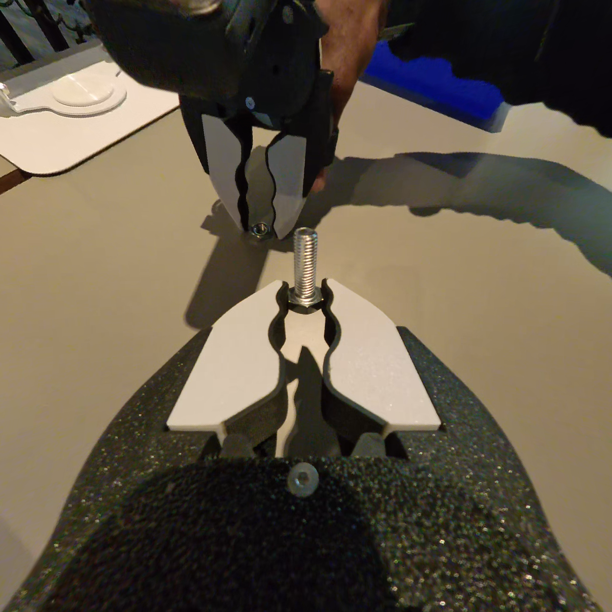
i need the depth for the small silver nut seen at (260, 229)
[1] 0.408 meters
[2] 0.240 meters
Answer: [2] 0.240 meters
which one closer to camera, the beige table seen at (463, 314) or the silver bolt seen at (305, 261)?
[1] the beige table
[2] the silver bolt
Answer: [2] the silver bolt
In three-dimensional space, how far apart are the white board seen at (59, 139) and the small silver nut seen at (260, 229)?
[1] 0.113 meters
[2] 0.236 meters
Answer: [2] 0.236 meters
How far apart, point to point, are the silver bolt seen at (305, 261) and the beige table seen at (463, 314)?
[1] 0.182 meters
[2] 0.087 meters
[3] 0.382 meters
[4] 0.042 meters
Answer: [1] 0.182 meters
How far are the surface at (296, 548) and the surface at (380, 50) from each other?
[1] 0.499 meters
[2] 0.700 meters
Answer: [1] 0.499 meters
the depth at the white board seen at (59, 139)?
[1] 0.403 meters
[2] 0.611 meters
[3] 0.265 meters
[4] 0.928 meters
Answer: [3] 0.265 meters
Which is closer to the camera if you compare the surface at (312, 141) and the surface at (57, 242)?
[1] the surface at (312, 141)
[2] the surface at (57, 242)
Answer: [1] the surface at (312, 141)
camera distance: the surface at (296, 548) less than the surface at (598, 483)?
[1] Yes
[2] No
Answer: [1] Yes
